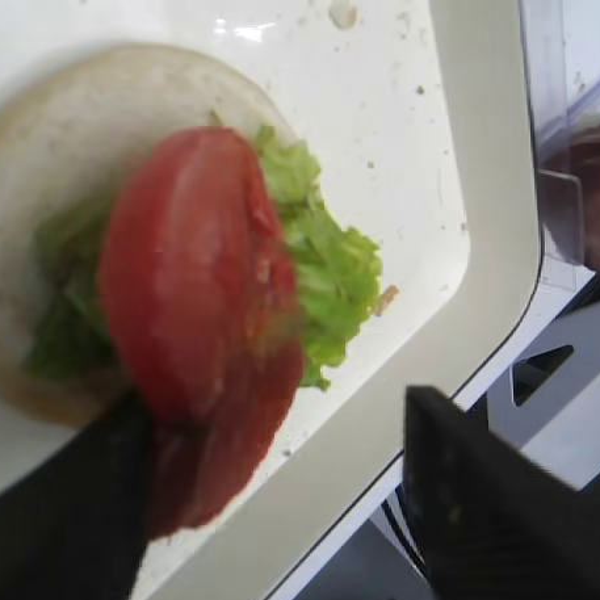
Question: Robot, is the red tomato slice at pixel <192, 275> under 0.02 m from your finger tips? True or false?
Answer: False.

